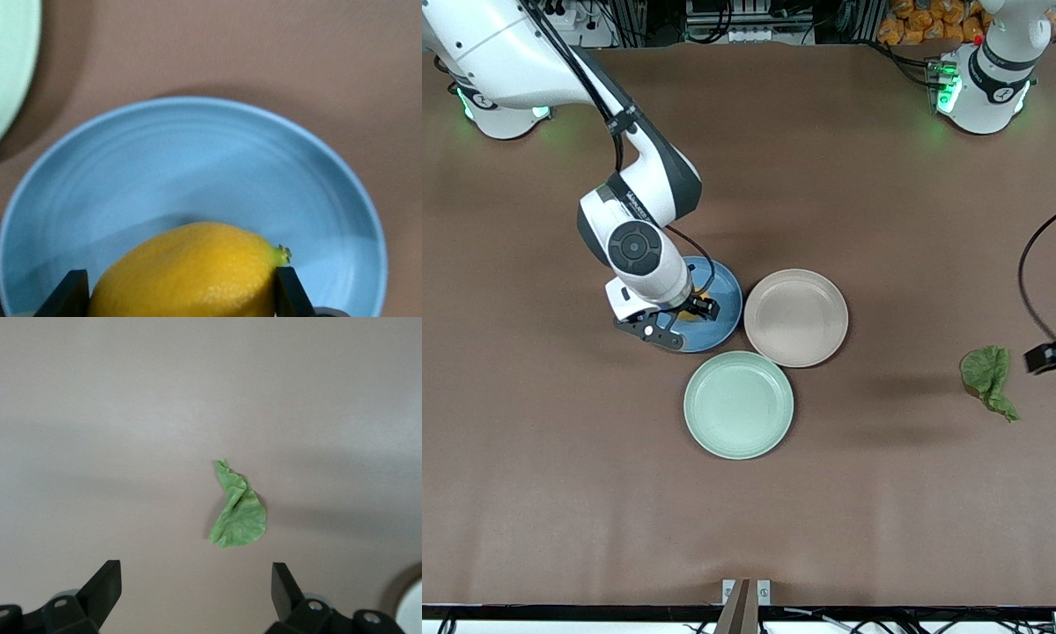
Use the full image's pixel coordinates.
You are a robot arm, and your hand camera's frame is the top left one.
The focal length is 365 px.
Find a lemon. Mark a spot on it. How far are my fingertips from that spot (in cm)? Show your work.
Where the fingertips would meet: pixel (182, 277), depth ≈ 16.4 cm
Lemon: pixel (181, 299), depth ≈ 12.6 cm
Forward = object depth - fingertip depth = 12.6 - 16.4 = -3.8 cm
Right of the fingertips ≈ 0.2 cm
Down from the fingertips ≈ -0.6 cm
Distance = √(forward² + right² + down²) = √((-3.8)² + 0.2² + (-0.6)²) = 3.9 cm
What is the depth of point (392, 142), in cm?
18.6
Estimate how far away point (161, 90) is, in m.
0.182
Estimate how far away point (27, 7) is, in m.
0.156
